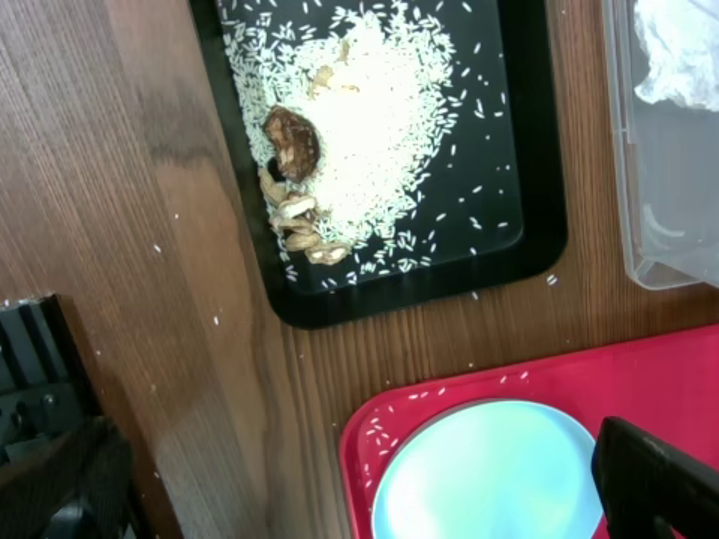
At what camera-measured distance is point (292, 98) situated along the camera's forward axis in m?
0.301

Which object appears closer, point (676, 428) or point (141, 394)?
point (141, 394)

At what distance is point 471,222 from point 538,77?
0.100 meters

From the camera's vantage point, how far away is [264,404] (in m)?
0.354

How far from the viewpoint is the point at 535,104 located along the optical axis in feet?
1.017

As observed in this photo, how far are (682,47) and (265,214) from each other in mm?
287

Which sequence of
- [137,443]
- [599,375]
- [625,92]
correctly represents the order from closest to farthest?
1. [625,92]
2. [137,443]
3. [599,375]

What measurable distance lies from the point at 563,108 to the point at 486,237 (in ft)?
0.330

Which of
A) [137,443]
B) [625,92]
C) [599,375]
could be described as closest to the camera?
[625,92]

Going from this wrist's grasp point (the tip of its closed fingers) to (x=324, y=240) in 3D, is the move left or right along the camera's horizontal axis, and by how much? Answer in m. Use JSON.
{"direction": "left", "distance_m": 0.023}

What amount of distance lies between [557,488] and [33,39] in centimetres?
48.9

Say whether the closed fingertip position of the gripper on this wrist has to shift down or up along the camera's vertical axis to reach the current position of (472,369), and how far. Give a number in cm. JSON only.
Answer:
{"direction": "down", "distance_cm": 4.1}

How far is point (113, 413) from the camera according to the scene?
0.343 m

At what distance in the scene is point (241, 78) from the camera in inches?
11.64

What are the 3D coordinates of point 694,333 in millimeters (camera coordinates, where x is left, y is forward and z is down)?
(-263, 377, 50)

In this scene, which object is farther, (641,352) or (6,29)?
(641,352)

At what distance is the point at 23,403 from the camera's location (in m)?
0.308

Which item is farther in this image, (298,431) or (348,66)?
(298,431)

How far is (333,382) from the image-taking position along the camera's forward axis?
0.356 m

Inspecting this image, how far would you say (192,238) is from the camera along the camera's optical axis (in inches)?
12.65

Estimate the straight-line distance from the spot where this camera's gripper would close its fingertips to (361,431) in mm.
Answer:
282

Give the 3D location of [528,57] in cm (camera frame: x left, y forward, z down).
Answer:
(-10.7, 30.6, -13.4)

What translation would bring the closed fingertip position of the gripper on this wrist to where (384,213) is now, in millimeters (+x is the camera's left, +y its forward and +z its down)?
(-17, 230, -71)

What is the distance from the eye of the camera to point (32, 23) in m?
0.283

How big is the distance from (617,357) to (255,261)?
28.6cm

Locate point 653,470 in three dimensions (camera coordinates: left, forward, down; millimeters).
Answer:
(-46, 75, 32)

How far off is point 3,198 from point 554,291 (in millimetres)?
376
